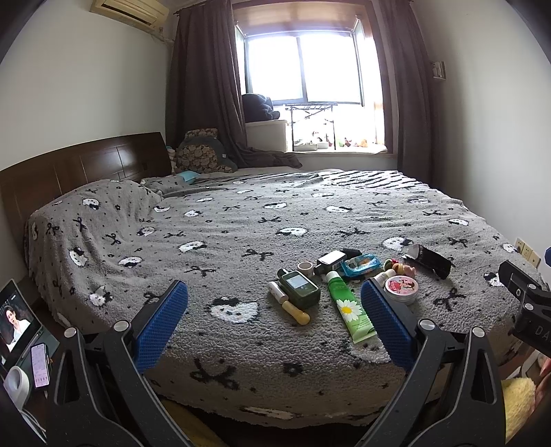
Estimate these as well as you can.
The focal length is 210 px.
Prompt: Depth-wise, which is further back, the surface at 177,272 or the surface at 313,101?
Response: The surface at 313,101.

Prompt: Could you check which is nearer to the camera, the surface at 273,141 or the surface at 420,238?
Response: The surface at 420,238.

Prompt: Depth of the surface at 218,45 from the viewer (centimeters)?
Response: 137 cm.

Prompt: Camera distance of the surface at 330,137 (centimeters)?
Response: 192 cm.

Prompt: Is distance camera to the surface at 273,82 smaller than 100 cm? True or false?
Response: False.

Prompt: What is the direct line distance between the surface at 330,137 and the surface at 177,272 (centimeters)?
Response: 189 cm.

